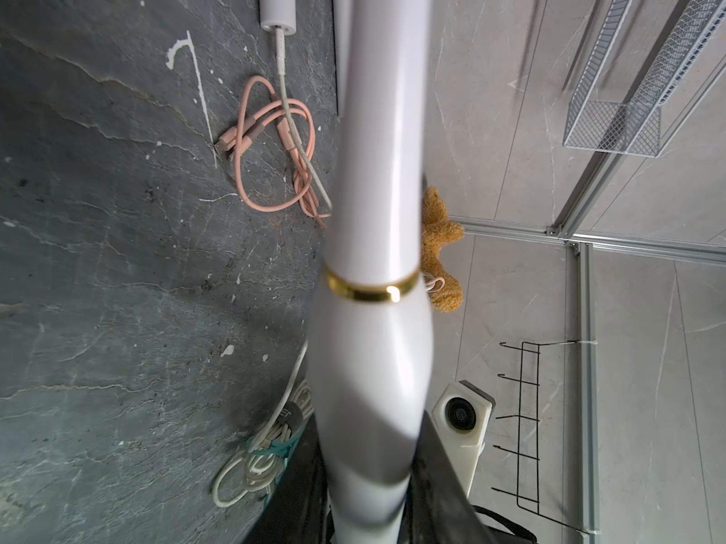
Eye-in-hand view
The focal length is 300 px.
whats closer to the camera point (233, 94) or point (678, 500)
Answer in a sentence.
Between point (233, 94) and point (678, 500), the lens is nearest to point (233, 94).
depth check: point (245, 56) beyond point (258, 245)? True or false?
False
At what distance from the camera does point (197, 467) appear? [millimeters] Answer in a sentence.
From the lens, point (197, 467) is about 226 millimetres away.
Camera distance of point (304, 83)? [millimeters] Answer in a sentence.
The depth of point (304, 83) is 276 millimetres.
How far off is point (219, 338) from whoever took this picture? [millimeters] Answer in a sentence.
The camera sees point (219, 338) at a depth of 227 millimetres.
